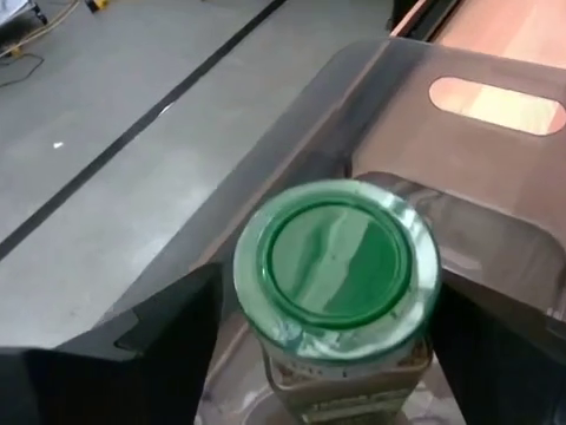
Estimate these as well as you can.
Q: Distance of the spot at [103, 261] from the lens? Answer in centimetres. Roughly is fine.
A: 132
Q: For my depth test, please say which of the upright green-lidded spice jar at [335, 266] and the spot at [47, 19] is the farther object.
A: spot at [47, 19]
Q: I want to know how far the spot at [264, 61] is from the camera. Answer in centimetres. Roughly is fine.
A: 189
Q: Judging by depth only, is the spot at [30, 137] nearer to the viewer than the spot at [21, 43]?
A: Yes.
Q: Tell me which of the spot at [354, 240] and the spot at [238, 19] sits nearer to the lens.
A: spot at [354, 240]
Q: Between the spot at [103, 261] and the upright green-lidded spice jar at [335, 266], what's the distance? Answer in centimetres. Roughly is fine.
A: 140
